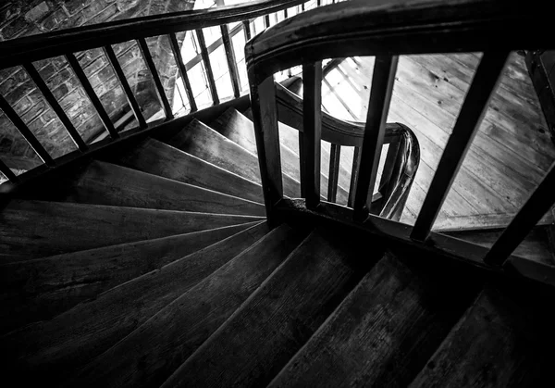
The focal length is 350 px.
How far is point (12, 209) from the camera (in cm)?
231.8
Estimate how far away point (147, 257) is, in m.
2.04
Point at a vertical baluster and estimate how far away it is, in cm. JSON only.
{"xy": [461, 139], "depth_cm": 110.4}
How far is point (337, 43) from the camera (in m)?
1.14
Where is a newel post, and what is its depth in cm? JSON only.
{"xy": [267, 143], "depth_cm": 171.4}
